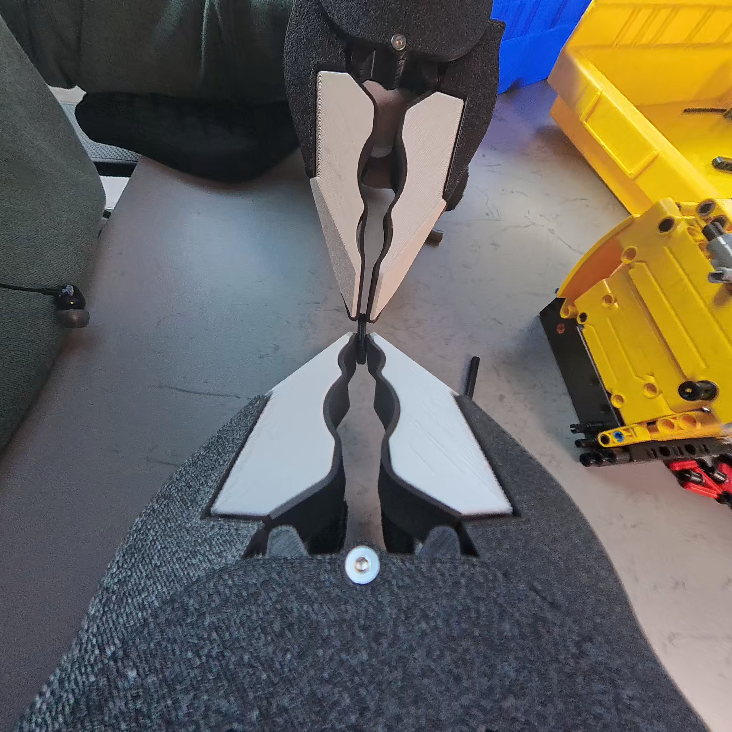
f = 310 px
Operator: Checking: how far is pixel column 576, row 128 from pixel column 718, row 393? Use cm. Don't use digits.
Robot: Thirty-two centimetres
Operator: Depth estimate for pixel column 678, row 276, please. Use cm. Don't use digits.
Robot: Twelve centimetres
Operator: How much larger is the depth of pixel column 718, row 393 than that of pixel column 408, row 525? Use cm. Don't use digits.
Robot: Three centimetres
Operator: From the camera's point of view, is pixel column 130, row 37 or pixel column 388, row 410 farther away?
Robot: Pixel column 130, row 37
